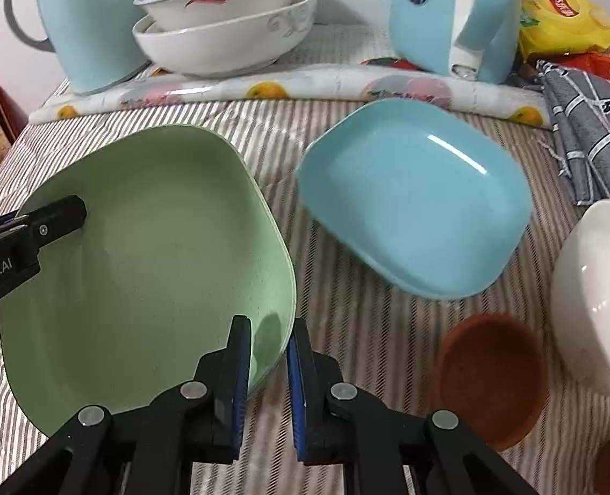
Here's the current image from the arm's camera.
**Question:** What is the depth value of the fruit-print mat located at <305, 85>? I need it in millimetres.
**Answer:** It's 265 millimetres away.

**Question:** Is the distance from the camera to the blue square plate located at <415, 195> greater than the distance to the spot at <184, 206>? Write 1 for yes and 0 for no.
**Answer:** 1

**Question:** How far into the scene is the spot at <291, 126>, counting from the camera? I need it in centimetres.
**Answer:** Close to 26.6 centimetres.

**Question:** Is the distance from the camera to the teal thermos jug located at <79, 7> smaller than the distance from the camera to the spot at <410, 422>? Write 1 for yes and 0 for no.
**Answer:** 0

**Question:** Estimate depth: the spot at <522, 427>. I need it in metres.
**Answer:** That's 0.124 metres.

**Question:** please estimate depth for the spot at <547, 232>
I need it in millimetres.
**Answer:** Roughly 205 millimetres.

